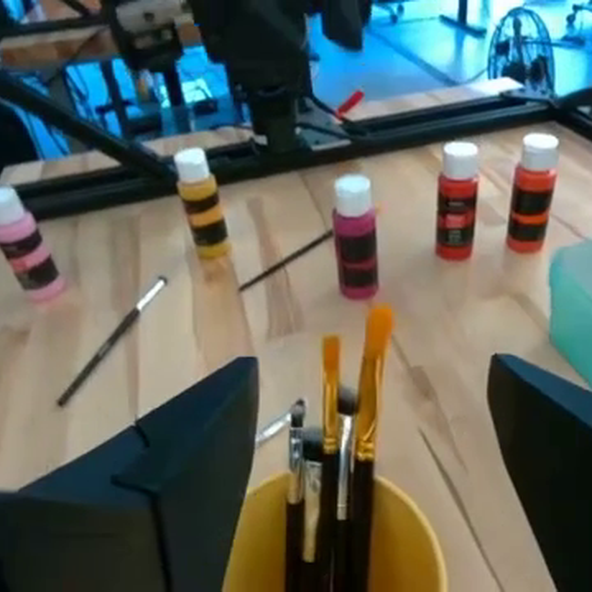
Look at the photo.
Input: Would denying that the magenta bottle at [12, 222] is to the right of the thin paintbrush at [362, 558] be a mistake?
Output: no
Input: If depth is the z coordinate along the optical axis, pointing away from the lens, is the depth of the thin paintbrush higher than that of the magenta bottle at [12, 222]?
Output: no
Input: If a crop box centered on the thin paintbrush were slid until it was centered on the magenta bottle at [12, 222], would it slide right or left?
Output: left
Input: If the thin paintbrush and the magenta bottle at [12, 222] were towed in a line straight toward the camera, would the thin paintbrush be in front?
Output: yes
